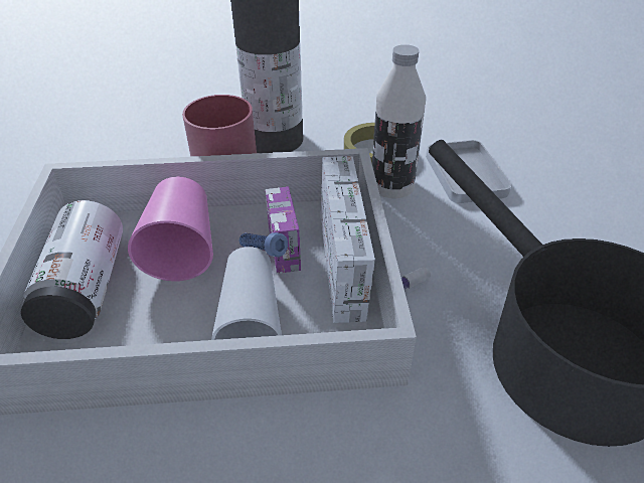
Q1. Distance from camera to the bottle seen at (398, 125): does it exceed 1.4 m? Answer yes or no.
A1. No.

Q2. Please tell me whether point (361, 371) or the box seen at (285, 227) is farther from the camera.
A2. The box seen at (285, 227).

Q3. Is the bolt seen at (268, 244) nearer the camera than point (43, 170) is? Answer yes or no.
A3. Yes.

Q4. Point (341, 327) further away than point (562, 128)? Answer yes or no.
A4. No.

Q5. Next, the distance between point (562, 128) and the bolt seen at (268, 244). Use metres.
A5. 0.565 m.

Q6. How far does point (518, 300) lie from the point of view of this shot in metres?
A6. 0.574 m.

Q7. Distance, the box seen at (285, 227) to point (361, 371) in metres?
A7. 0.180 m.

